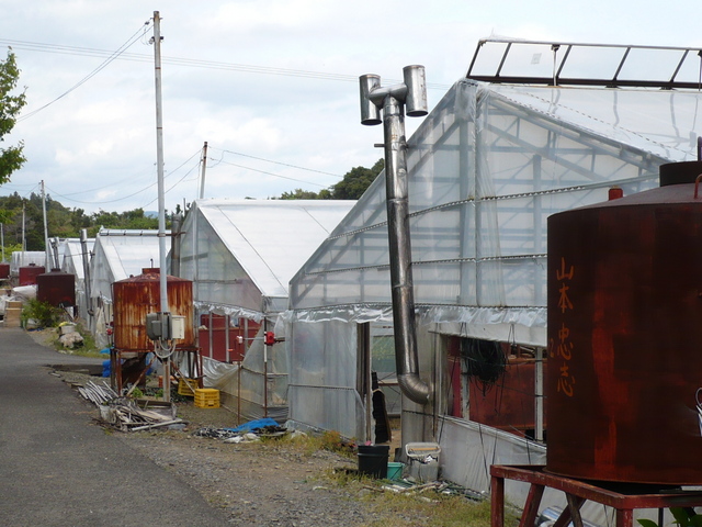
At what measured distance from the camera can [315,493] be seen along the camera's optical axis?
37.8 feet

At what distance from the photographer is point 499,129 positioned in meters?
10.7

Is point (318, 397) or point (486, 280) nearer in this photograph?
point (486, 280)

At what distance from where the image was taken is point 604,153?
9016 millimetres

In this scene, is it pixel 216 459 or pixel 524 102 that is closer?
pixel 524 102

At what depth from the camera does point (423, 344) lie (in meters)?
12.6

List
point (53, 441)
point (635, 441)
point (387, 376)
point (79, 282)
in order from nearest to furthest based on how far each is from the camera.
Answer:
1. point (635, 441)
2. point (53, 441)
3. point (387, 376)
4. point (79, 282)

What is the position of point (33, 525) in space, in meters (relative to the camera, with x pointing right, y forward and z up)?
(-3.53, 9.81, -2.91)

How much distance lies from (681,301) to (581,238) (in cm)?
73

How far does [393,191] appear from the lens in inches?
497

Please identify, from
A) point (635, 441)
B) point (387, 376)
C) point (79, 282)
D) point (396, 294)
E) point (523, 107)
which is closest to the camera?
point (635, 441)

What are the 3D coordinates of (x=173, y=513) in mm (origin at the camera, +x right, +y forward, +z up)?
(-2082, 10359, -2932)

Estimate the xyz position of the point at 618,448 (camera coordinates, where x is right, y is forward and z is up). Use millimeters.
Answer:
(1527, 5039, -1056)

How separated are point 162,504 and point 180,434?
20.5ft

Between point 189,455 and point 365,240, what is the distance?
4591 mm

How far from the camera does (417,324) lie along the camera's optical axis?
12.8 metres

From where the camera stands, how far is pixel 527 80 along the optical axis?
11.9m

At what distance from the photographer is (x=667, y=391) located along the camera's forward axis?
4.92 metres

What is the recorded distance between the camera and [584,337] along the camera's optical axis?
17.3 feet

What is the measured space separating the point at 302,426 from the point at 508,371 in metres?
6.15

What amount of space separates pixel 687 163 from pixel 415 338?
710cm

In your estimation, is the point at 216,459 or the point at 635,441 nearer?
the point at 635,441

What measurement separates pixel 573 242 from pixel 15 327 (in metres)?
47.6
